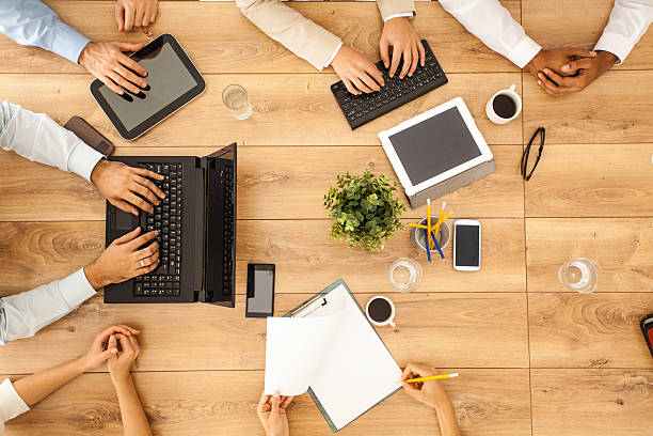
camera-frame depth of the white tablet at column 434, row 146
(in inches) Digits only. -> 54.8
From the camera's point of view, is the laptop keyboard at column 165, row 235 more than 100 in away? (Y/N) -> N
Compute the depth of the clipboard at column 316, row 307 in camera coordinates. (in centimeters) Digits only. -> 140.7
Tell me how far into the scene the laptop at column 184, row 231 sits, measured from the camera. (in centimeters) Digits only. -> 139.0
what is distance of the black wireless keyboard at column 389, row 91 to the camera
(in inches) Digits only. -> 56.2
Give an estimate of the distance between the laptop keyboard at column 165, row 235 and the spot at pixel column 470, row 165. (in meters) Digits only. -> 0.810
